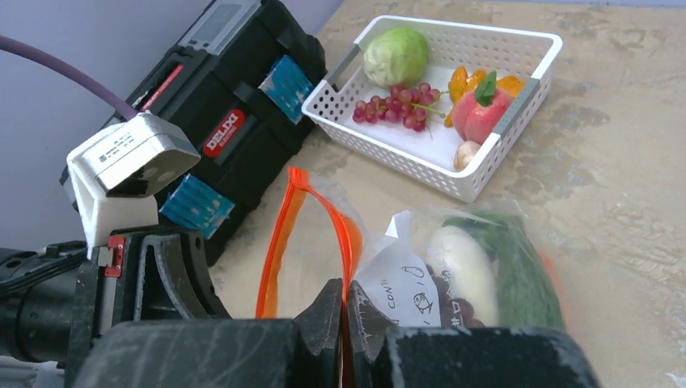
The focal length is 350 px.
What does the green cabbage measure across? (in meters) Answer in a sentence. Answer: The green cabbage is roughly 0.093 metres across.
Estimate the real-world distance between the white basket at (513,52) and the green cabbage at (396,52). (in meters) Answer in a sentence. Answer: From the white basket at (513,52) to the green cabbage at (396,52) it is 0.151 metres.
Can you tell me which is farther away, the green leaf at (484,92) or the green cabbage? Answer in a sentence. Answer: Out of the green leaf at (484,92) and the green cabbage, the one further from the camera is the green cabbage.
